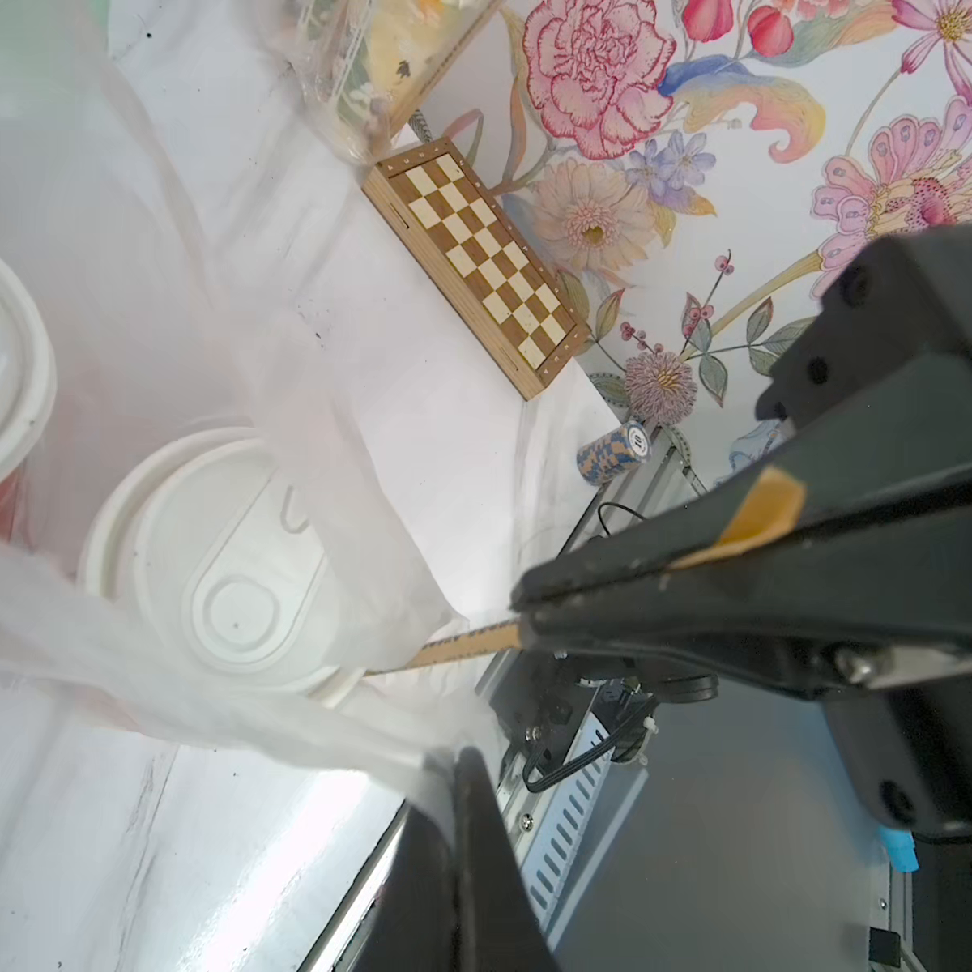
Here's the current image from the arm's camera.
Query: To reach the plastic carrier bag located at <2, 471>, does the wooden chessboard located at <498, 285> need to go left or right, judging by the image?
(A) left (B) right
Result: (A)
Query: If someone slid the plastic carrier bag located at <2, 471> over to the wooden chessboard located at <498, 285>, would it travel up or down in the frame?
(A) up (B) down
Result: (A)
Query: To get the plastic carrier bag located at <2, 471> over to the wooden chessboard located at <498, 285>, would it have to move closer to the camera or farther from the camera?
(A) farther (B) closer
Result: (A)
